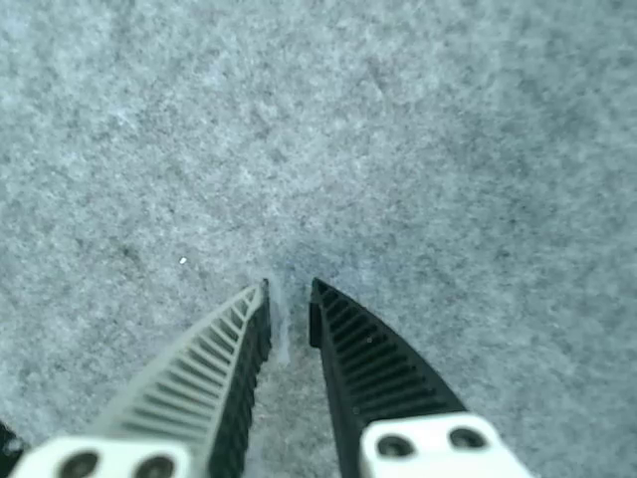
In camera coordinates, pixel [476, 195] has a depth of 11.9 cm.
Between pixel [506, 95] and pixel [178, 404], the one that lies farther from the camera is pixel [506, 95].
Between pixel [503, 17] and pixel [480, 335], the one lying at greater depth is pixel [480, 335].
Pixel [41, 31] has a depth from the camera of 11.2 cm.
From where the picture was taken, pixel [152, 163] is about 12.1 cm away.
